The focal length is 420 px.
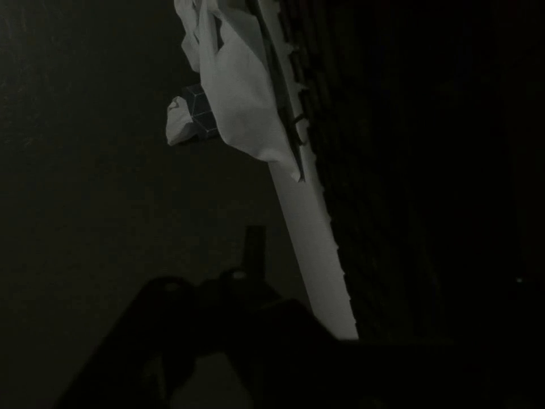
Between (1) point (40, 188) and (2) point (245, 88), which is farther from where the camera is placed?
(1) point (40, 188)

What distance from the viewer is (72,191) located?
0.975 meters

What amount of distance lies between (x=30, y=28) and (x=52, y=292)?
610mm

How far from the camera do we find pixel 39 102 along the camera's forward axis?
36.60 inches

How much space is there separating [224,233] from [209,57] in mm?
628

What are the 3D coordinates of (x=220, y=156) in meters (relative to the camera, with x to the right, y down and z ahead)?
(-0.127, -0.118, 1.019)

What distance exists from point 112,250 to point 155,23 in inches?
21.49

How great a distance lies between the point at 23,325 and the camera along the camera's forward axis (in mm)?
1015

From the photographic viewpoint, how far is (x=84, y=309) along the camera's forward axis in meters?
1.033

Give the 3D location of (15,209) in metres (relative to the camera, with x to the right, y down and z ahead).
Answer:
(-0.598, 0.011, 0.961)

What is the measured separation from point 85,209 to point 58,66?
327 millimetres

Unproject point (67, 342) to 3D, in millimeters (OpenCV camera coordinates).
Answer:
(-517, 348, 1041)

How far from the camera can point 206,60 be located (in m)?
0.490

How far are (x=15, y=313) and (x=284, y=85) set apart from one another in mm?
953

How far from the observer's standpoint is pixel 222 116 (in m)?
0.458

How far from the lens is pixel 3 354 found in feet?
3.354

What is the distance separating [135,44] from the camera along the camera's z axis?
942 millimetres

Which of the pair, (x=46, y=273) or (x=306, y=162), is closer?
(x=306, y=162)

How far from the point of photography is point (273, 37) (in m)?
0.395

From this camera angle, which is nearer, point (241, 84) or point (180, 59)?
point (241, 84)

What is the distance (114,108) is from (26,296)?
505mm
